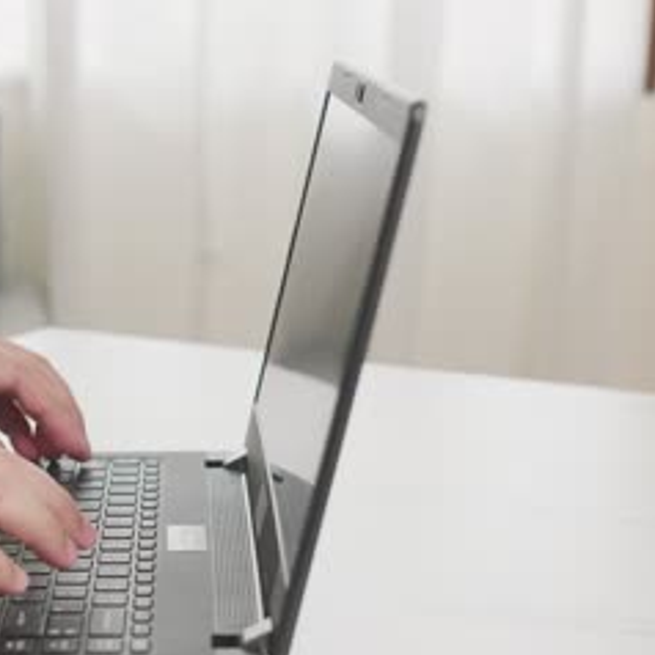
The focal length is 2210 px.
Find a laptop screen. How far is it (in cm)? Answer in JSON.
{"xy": [328, 295], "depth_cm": 91.3}
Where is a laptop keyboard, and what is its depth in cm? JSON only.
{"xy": [61, 595], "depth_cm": 91.0}
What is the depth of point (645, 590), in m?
0.951
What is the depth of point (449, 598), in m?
0.935
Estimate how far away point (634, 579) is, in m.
0.962
